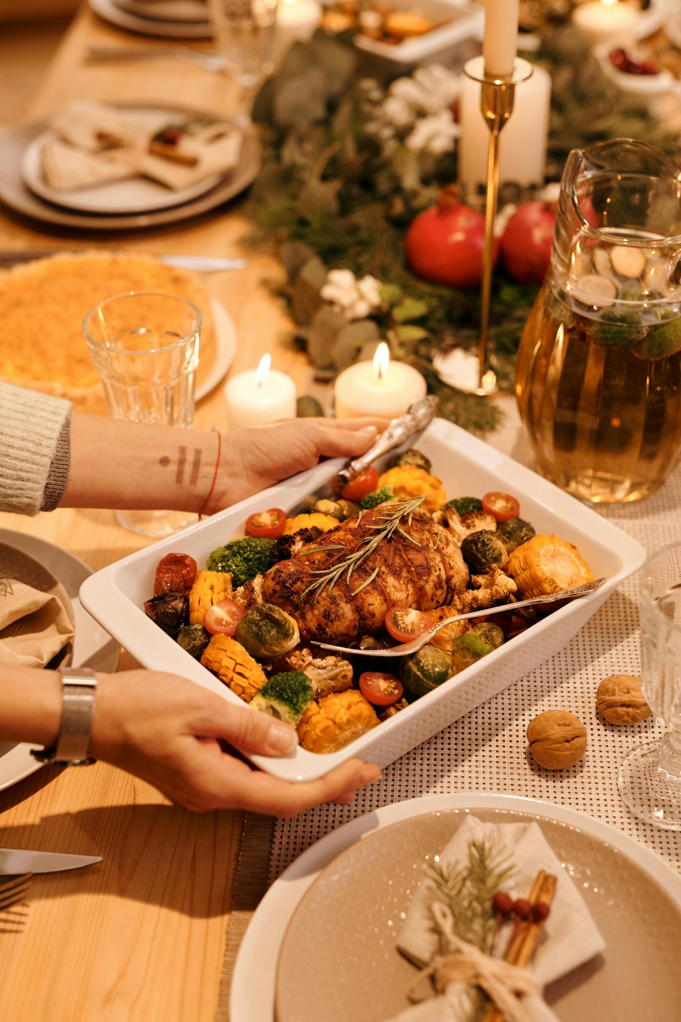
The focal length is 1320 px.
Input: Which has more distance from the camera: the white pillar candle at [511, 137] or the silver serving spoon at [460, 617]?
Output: the white pillar candle
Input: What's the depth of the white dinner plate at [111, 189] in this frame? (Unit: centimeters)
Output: 120.5 cm
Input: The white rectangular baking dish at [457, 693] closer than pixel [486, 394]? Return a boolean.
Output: true
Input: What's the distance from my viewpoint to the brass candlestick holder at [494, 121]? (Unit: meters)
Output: 0.865 m
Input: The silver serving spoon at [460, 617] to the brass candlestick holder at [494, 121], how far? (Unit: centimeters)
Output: 33.8 cm
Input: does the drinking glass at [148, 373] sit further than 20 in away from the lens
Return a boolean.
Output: true
